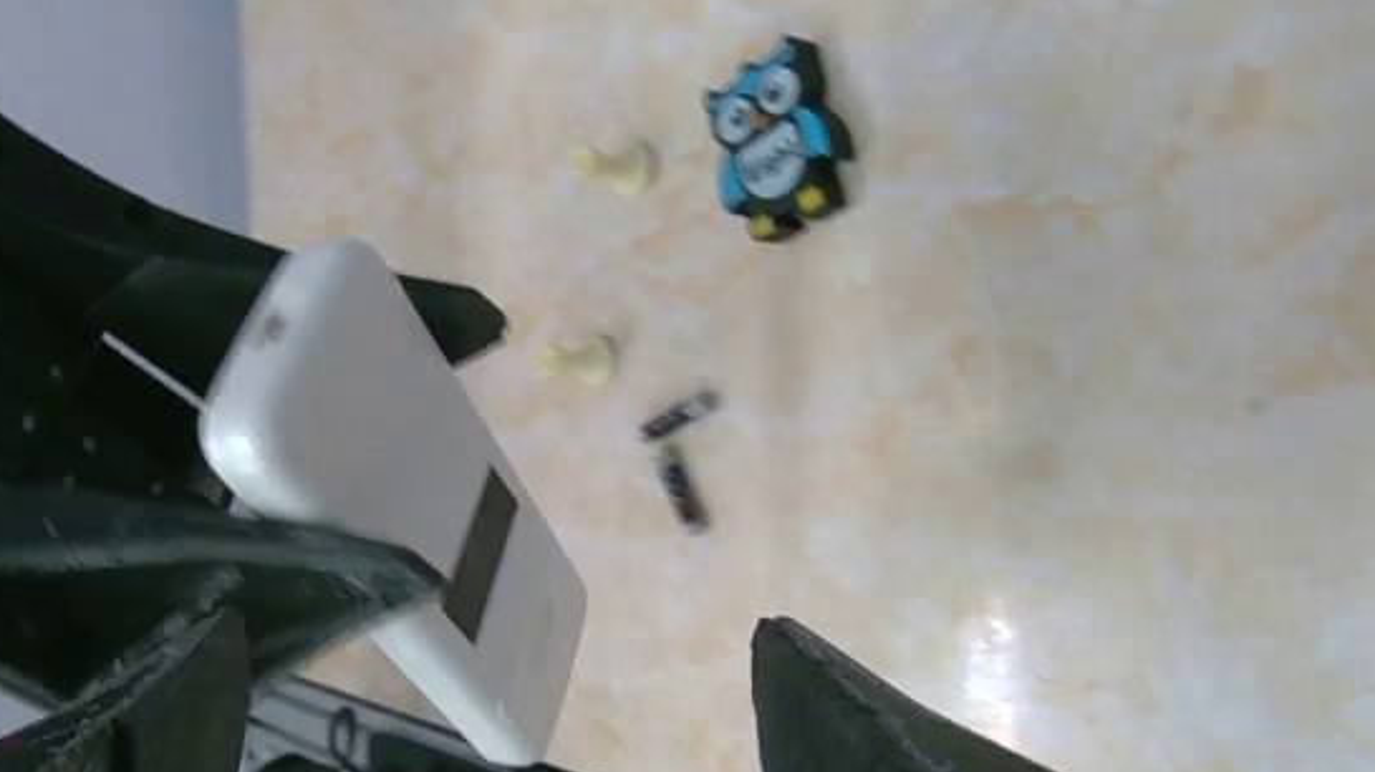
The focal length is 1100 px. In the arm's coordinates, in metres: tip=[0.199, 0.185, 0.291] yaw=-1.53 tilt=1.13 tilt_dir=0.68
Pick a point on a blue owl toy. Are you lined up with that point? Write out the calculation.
Blue owl toy: at (783, 137)
Where the gripper would land if it went straight down: (1253, 522)
Gap right in the picture ≈ -0.159 m
Gap up in the picture ≈ 0.142 m
Picture right, in the arm's axes = (cos(yaw), sin(yaw)) = (cos(-1.53), sin(-1.53)) = (0.041, -0.999)
Picture up, in the arm's axes = (-sin(yaw), cos(yaw)) = (0.999, 0.041)
Move = gap right × picture right + gap up × picture up = -0.159 × (0.041, -0.999) + 0.142 × (0.999, 0.041) = (0.135, 0.165) m
Goal = tip + move = (0.199, 0.185) + (0.135, 0.165) = (0.334, 0.350) m
Length of the move = √(0.135² + 0.165²) = 0.213 m
Lined up (within 0.02 m)? 0.213 ≥ 0.02, so no
